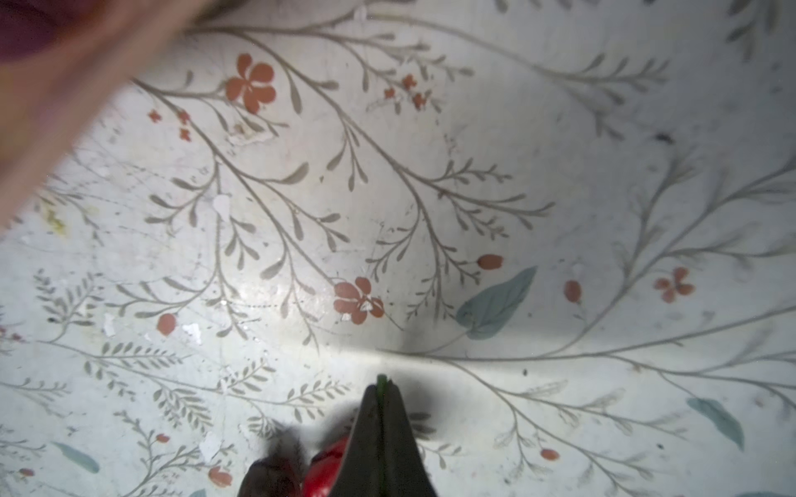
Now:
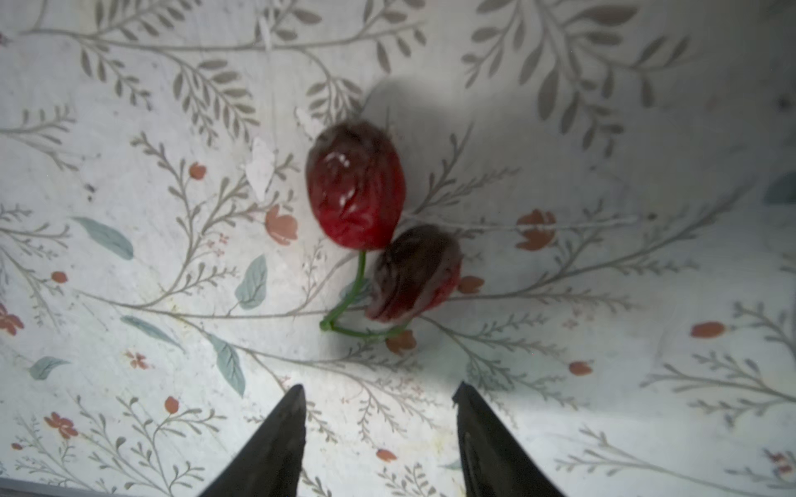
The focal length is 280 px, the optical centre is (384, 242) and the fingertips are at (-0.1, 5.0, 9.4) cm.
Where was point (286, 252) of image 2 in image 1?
[221, 491]
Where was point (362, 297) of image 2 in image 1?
out of view
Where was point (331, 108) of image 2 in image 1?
[262, 429]
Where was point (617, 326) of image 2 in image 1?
out of view
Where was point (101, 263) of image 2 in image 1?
[69, 471]
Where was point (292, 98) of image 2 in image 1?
[238, 419]
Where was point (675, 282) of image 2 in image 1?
out of view
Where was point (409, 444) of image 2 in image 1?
out of view
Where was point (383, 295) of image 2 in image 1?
out of view
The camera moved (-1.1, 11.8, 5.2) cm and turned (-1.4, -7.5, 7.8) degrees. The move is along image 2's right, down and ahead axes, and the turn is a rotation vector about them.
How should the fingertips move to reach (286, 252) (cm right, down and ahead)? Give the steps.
In image 1: (221, 491)
Lens distortion: small, but non-square pixels can throw off triangulation
Estimated depth ≈ 9.8 cm
Right of the camera = (x − centre x) × depth ÷ focal length = (286 − 384) × 9.8 ÷ 280 = -3.4 cm
Down from the camera = (y − centre y) × depth ÷ focal length = (252 − 242) × 9.8 ÷ 280 = 0.3 cm
From the fingertips = (right, down, depth) − fingertips = (-3.4, 0.3, 9.8) − (-0.1, 5.0, 9.4) = (-3.3, -4.7, 0.4) cm
Is that point where the fingertips would close? no
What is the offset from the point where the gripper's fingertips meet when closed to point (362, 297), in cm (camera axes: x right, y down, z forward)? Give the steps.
In image 1: out of view, so can't triangulate
Estimated depth ≈ 9.9 cm
Right of the camera = (x − centre x) × depth ÷ focal length = (362 − 384) × 9.9 ÷ 280 = -0.8 cm
Down from the camera = (y − centre y) × depth ÷ focal length = (297 − 242) × 9.9 ÷ 280 = 1.9 cm
From the fingertips = (right, down, depth) − fingertips = (-0.8, 1.9, 9.9) − (-0.1, 5.0, 9.4) = (-0.7, -3.1, 0.5) cm
Is that point where the fingertips would close? no
